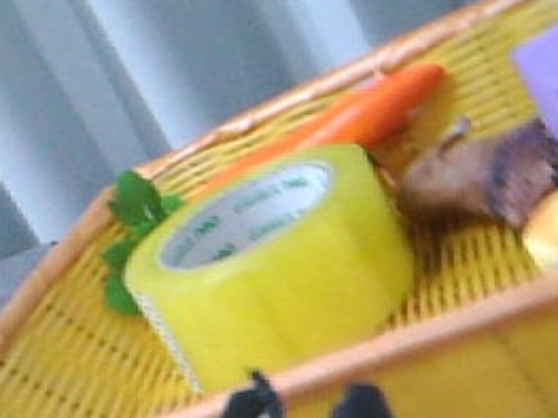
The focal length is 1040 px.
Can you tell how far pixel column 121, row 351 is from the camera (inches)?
17.6

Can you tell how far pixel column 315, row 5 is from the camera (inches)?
26.8

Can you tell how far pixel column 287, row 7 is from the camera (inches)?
27.7

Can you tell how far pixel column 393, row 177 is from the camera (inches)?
18.8

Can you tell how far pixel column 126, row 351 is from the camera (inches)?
17.7

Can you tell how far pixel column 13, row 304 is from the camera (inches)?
16.8

